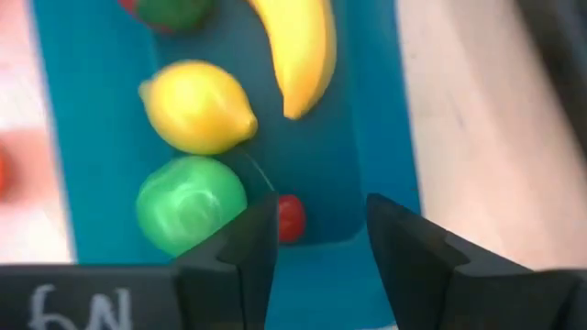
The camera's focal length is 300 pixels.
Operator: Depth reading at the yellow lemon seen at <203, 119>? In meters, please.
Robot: I'd estimate 0.128m.
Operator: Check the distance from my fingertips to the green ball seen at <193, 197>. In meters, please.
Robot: 0.056m.
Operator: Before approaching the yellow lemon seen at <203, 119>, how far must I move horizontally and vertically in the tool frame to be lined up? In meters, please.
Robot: The gripper should go 0.049m to the left and 0.028m up.
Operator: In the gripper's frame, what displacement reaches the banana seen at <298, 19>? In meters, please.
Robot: The fingertips will meet the banana seen at <298, 19> after a gripper-frame move of 0.008m to the left, 0.069m up and 0.048m forward.
